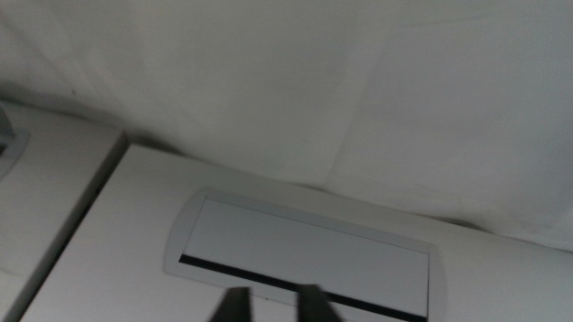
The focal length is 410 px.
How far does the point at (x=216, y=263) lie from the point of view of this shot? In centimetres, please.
Roughly 52.0 cm from the viewpoint.
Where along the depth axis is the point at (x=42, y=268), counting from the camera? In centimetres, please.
Around 49.2 cm.
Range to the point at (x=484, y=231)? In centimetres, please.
Somewhere near 56.9 cm.
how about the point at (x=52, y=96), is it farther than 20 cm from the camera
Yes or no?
Yes
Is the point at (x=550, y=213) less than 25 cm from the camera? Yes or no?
No
